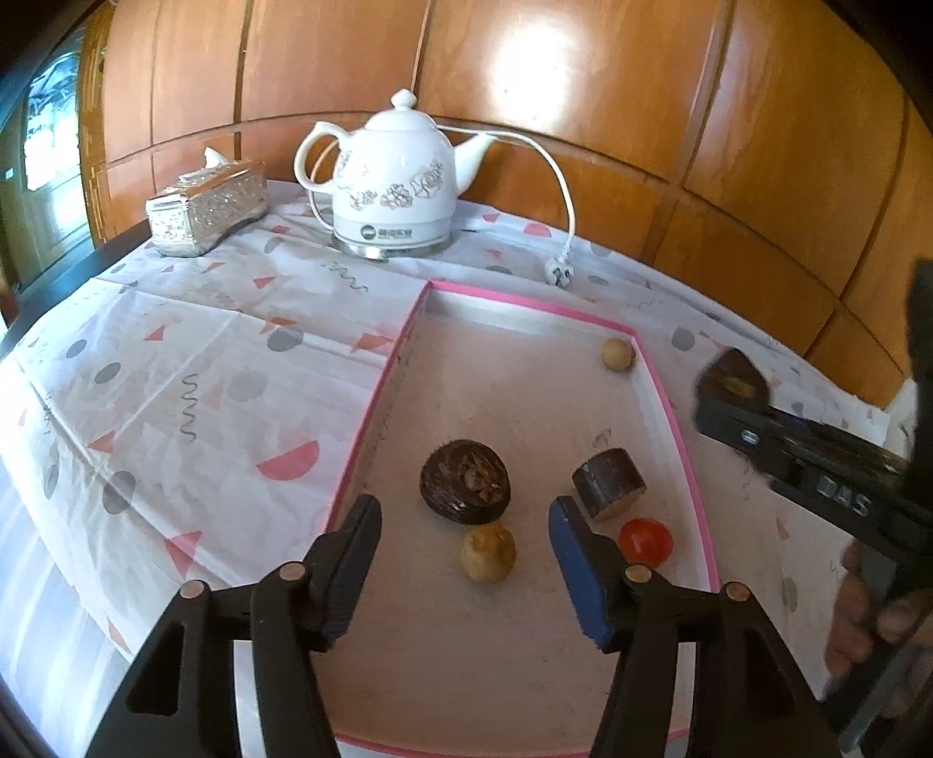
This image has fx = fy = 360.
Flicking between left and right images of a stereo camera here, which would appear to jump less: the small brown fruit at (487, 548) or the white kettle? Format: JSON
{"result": "the white kettle"}
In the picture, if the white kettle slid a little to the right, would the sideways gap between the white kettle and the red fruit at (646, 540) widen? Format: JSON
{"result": "no"}
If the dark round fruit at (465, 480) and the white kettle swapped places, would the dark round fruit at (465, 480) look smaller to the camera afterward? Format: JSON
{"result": "yes"}
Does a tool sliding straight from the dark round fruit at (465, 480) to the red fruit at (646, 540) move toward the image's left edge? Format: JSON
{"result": "no"}
